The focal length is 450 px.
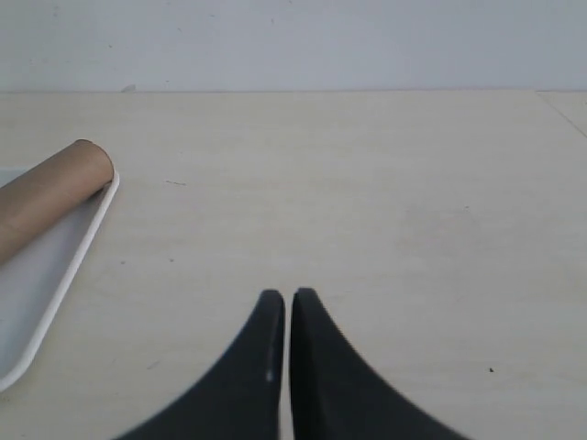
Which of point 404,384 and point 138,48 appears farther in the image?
point 138,48

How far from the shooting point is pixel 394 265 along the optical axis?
1.223 ft

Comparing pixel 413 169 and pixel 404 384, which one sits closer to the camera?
pixel 404 384

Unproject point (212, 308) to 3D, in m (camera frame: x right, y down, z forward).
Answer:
(-0.059, 0.080, 0.338)

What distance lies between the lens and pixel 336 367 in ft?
0.26

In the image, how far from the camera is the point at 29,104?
0.64m

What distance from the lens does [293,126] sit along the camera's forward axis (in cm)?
58.0

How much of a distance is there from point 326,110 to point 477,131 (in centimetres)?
19.3

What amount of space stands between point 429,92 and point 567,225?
31.2 cm

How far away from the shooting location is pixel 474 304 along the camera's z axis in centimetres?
33.8

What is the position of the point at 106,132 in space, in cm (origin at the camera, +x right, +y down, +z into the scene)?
(-23.1, -8.6, 56.8)

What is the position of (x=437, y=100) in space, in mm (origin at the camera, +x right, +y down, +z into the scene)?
(205, -141, 638)

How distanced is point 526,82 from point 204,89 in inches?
18.53

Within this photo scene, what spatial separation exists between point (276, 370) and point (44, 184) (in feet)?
1.26

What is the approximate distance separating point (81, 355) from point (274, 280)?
0.14m

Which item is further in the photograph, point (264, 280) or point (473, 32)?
point (473, 32)

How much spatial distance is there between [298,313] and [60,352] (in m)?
0.27

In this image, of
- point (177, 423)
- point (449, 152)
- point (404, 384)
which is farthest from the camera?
point (449, 152)

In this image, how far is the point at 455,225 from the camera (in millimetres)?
413

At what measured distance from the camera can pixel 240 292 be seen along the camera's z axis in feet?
1.15

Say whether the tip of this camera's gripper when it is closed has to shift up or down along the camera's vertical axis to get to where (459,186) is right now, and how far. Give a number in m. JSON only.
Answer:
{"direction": "up", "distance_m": 0.047}

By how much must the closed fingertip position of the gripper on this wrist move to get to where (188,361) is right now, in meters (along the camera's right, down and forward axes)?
(-0.068, 0.075, 0.182)

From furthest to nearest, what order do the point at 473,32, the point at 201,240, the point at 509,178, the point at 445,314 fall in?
the point at 473,32
the point at 509,178
the point at 201,240
the point at 445,314

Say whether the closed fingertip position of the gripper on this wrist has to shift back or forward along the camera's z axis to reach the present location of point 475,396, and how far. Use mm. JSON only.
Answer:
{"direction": "forward", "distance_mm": 160}

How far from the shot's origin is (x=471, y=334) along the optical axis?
1.040ft

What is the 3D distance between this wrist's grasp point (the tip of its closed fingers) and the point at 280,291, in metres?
0.23

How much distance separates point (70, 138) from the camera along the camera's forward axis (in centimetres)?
55.5
